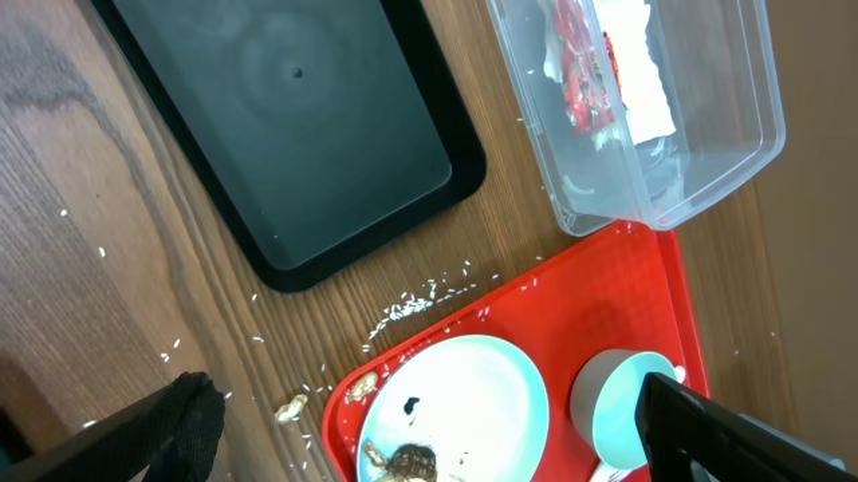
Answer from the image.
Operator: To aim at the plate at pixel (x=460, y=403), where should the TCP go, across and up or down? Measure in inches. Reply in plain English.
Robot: Move 1.1 in to the right and 8.9 in down to align with the plate at pixel (x=460, y=403).
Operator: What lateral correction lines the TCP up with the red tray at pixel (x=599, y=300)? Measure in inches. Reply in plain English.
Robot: 7.0 in to the right, approximately.
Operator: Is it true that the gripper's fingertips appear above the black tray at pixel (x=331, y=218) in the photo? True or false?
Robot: False.
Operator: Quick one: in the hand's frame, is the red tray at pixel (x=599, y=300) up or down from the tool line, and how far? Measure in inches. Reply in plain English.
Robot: The up/down offset of the red tray at pixel (x=599, y=300) from the tool axis, in gripper coordinates, is 7.1 in down.
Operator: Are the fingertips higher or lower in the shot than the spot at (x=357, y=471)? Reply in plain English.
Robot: The fingertips are higher in the shot.
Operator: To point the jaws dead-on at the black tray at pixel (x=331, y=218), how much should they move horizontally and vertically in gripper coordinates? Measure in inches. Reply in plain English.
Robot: In gripper coordinates, pointing the fingers straight at the black tray at pixel (x=331, y=218) calls for a shift of 2.9 in to the left and 2.3 in down.
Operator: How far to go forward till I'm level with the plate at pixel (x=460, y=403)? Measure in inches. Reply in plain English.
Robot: Looks like 8.3 in.
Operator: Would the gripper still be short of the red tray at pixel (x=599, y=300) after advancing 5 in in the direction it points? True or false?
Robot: True.
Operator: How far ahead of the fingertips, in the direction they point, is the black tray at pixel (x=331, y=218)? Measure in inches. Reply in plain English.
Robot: Approx. 9.3 in.
